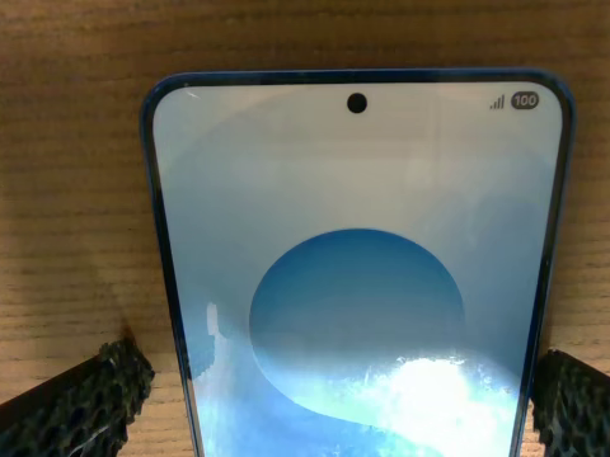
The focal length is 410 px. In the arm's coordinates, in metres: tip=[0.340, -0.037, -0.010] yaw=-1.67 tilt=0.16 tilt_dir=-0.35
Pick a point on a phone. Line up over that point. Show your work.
Phone: at (357, 184)
Spot straight below the gripper: (333, 374)
Offset right in the picture ≈ 0.003 m
Offset up in the picture ≈ 0.047 m
Picture right, in the arm's axes = (cos(yaw), sin(yaw)) = (cos(-1.67), sin(-1.67)) = (-0.099, -0.995)
Picture up, in the arm's axes = (-sin(yaw), cos(yaw)) = (0.995, -0.099)
Move = offset right × picture right + offset up × picture up = 0.003 × (-0.099, -0.995) + 0.047 × (0.995, -0.099) = (0.046, -0.008) m
New position = tip + move = (0.340, -0.037) + (0.046, -0.008) = (0.386, -0.045) m
Length of the move = √(0.046² + (-0.008)²) = 0.047 m
Lined up before the move (within 0.02 m)? 0.047 ≥ 0.02, so no
